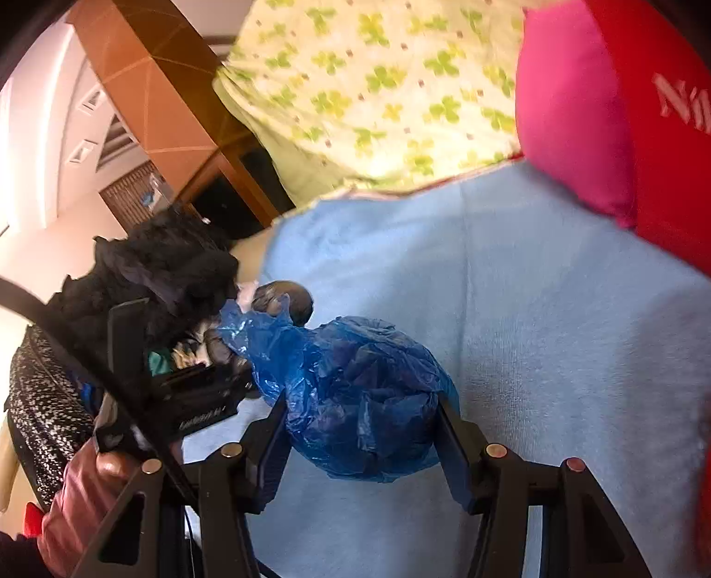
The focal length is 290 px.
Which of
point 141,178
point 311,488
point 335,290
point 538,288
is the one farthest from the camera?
point 141,178

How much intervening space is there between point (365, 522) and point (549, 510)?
169mm

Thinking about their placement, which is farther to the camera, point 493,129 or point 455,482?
point 493,129

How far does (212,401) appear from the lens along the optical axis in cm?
16.8

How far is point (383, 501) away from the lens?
0.565ft

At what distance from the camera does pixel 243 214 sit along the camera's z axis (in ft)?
3.480

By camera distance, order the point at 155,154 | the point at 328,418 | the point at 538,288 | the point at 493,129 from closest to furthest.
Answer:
the point at 328,418, the point at 538,288, the point at 493,129, the point at 155,154

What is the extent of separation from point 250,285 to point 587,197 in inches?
31.70

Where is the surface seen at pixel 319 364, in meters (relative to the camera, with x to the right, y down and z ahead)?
(-0.013, 0.027, 0.099)

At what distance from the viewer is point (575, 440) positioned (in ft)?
0.421

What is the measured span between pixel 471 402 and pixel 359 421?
0.492 ft

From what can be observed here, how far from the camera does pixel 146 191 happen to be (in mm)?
3605

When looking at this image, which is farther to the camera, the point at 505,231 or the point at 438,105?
the point at 438,105

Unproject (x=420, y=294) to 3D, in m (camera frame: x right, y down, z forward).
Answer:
(0.079, 0.006, 0.344)

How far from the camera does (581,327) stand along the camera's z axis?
186 mm

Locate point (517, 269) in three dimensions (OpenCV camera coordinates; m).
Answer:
(0.180, -0.026, 0.281)

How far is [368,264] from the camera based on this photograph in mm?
489

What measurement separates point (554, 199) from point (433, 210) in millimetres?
238

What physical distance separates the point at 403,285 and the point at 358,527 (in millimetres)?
295

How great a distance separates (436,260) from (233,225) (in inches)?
39.15

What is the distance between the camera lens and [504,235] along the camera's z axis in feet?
1.119

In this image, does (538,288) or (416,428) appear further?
(538,288)

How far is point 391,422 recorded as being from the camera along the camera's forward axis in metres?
0.091
